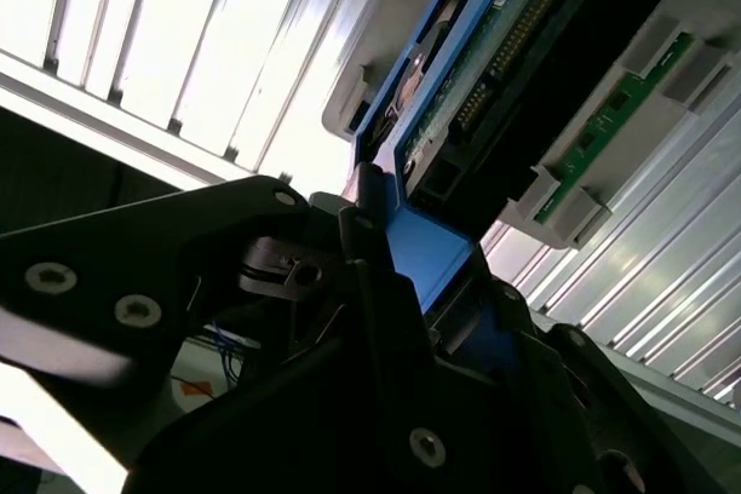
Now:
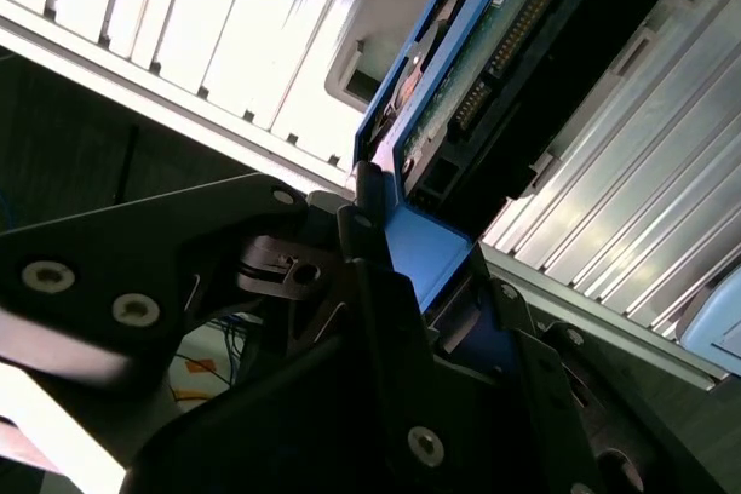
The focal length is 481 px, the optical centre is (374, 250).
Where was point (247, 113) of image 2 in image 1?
[229, 150]
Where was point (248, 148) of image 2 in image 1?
hidden
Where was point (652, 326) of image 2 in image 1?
[702, 389]
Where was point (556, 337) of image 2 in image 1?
on the gripper
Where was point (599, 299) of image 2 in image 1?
[643, 360]
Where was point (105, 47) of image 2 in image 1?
[54, 74]
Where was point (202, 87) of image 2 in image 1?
[174, 120]
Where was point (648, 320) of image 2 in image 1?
[698, 382]
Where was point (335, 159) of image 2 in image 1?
hidden
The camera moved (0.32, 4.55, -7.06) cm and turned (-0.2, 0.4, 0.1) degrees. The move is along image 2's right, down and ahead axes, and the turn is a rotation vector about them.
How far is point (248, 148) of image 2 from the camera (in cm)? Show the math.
Same point in image 1: hidden, so can't triangulate
Depth by eye ≈ 41.4 cm
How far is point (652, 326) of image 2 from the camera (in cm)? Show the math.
Same point in image 1: (702, 389)
Lens distortion: small
Without the rotation = (702, 389) rotated by (0.2, -0.4, -0.1) degrees = (697, 386)
Disparity in y = 386 - 326 = 60 px
Pixels from centre = 386 - 250 = 136 px
Depth = (focal length · move down - pixels from centre · move ahead) / disparity = (481 · 4.55 - 136 · (-7.06)) / 60 = (2188.55 - (-960.16)) / 60 = 3148.71 / 60 = 52.5 cm
